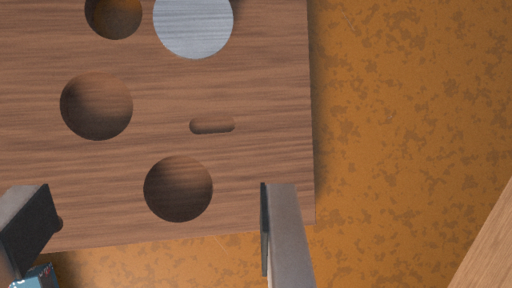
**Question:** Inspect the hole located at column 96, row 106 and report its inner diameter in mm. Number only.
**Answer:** 46

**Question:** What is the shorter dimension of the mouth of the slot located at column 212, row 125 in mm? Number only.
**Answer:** 12

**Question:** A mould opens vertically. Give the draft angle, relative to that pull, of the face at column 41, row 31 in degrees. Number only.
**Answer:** 90

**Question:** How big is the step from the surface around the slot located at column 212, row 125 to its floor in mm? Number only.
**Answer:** 3

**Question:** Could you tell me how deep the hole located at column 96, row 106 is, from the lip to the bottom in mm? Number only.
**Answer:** 14

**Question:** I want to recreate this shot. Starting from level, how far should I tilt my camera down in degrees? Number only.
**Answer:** 80

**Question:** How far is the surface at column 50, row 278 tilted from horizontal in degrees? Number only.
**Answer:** 90

